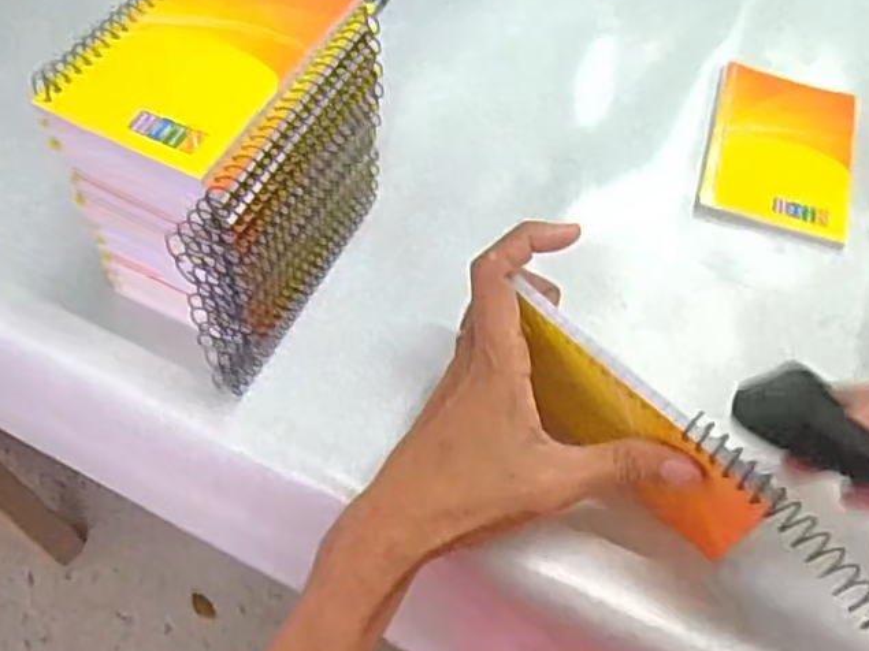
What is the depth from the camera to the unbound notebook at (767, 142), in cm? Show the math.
Edge pixels: (707, 135), (852, 173)
Actual span parallel to the image plane ≈ 9.2 cm
Span in pixels = √((852 - 707)² + (173 - 135)²) = 150 px
Focal length ≈ 840 px
Distance = focal length · actual span / span in pixels = 840 · 9.2 / 150 = 51.5 cm
